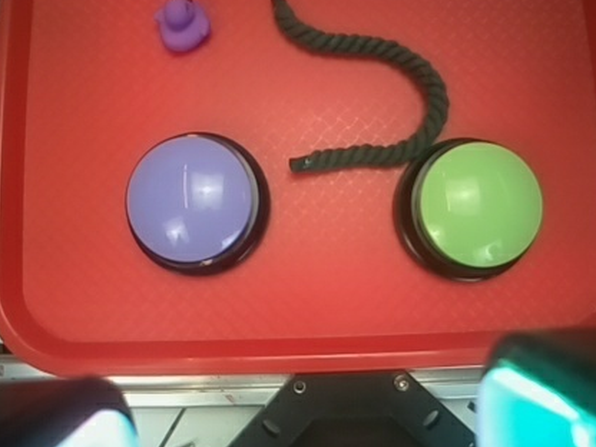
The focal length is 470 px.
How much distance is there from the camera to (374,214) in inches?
11.42

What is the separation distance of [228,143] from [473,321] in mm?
182

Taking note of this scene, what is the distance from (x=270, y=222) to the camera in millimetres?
291

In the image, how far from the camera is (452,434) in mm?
258

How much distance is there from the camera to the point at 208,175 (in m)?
0.263

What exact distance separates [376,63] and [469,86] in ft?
0.202

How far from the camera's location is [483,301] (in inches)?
11.22

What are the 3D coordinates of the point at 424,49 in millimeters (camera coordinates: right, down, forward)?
(81, -112, 302)

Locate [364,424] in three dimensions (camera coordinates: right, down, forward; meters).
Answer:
(0.036, 0.109, 0.249)

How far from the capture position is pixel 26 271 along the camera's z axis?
294mm

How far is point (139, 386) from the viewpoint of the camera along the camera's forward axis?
28.5 cm

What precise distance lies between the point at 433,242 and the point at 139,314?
0.590ft

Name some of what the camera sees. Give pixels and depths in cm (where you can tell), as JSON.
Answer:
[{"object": "dark green twisted rope", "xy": [386, 50]}, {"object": "red tray", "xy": [308, 318], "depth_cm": 28.6}, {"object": "small purple duck", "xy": [182, 23], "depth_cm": 28.7}]

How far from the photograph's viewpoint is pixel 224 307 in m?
0.288

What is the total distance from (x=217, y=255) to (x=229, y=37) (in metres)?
0.143
